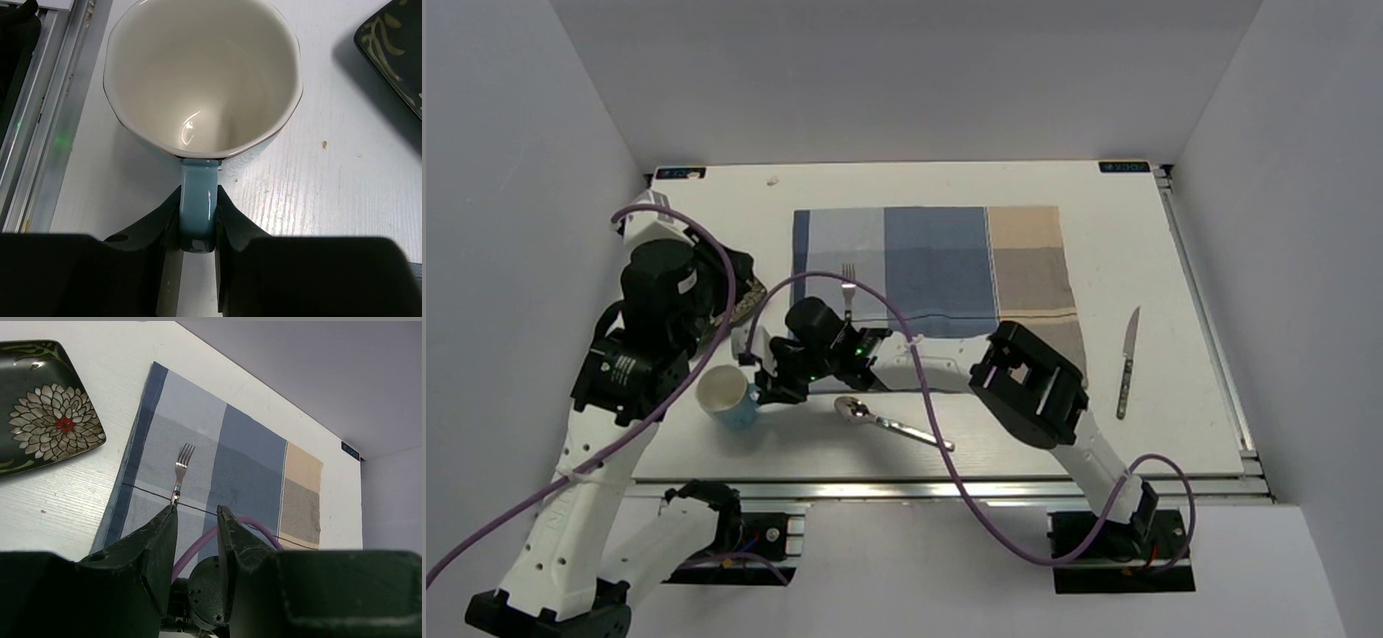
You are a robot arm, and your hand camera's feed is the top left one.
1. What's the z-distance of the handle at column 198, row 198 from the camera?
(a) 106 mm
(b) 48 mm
a
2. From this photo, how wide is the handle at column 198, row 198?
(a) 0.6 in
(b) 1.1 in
a
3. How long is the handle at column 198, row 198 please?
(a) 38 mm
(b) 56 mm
a
